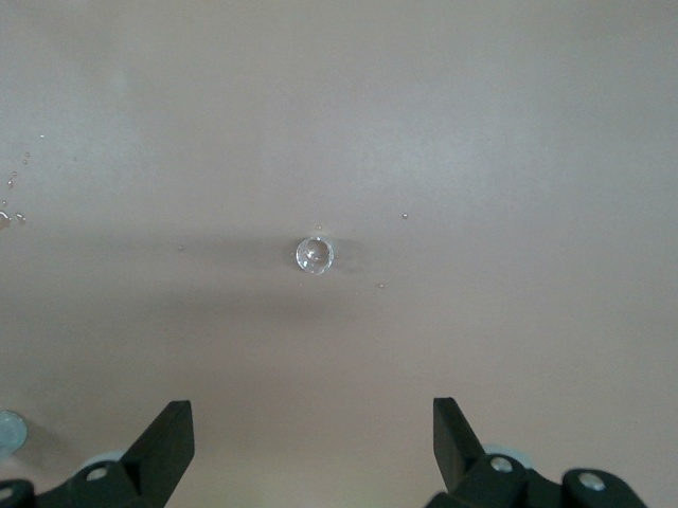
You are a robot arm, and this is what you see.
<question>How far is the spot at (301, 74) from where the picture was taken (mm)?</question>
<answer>585</answer>
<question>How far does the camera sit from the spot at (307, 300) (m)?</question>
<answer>0.637</answer>
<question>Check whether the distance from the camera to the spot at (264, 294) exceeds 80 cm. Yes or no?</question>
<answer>no</answer>
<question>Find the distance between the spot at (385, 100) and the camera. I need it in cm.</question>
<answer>58.8</answer>
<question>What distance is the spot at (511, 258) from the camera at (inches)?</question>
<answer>24.4</answer>
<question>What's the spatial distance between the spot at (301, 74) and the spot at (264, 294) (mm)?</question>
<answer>331</answer>
